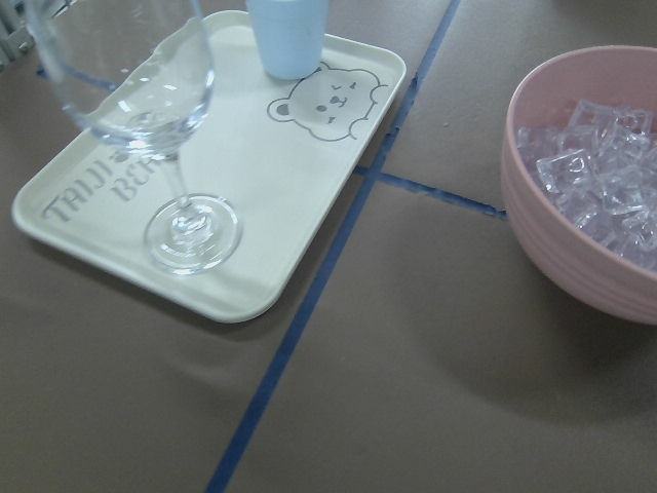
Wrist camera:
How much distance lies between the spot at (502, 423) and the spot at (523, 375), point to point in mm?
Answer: 34 mm
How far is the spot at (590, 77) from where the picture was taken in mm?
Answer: 344 mm
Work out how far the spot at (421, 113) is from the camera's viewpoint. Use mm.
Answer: 433 mm
